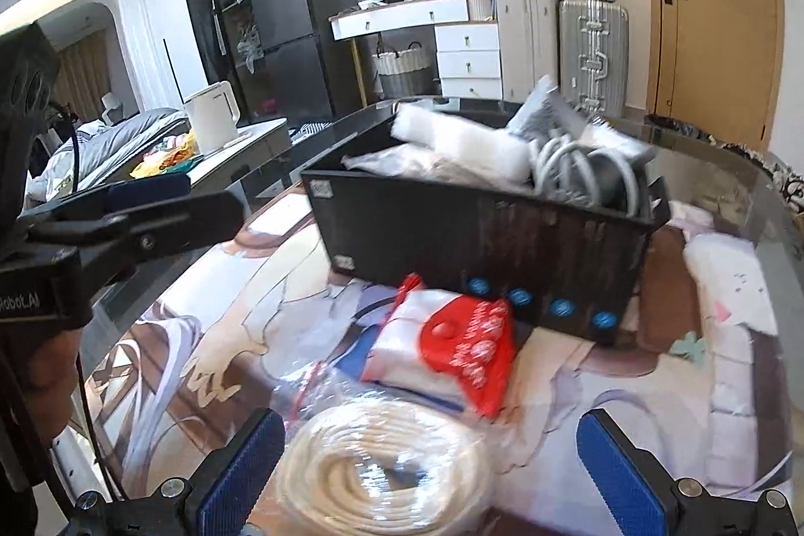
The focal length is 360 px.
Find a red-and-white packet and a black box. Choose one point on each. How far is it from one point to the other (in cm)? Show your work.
Red-and-white packet: pixel (444, 345), depth ~ 15.0 cm
Black box: pixel (567, 266), depth ~ 14.8 cm
Difference in the image plane ~ 6.4 cm
Depth difference = 15.0 - 14.8 = 0.2 cm
Straight-line distance = sqrt(difference in the image plane**2 + depth difference**2) = sqrt(6.4**2 + 0.2**2) = 6.4 cm
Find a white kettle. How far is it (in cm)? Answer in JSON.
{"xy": [212, 108], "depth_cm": 82.9}
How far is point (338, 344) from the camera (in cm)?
18.7
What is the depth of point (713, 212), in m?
0.252
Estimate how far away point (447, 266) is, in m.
0.181
